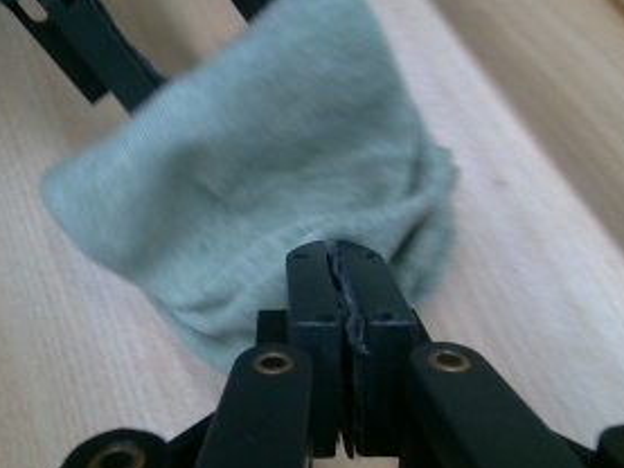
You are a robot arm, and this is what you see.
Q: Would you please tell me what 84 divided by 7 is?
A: 84 divided by 7 is 12.
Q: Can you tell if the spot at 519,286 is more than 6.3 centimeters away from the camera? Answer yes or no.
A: yes
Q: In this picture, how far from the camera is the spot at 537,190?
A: 13.3 centimeters
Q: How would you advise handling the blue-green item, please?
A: Pinch a fold and lift gently.
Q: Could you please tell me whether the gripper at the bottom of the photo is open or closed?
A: The gripper's jaws are closed, or very nearly so.
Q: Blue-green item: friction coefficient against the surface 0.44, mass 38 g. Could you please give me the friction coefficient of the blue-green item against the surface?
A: It is 0.44.
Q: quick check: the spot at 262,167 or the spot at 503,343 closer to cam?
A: the spot at 262,167
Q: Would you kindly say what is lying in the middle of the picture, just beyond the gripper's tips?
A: It is a folded or bunched piece of soft, ribbed-looking fabric.
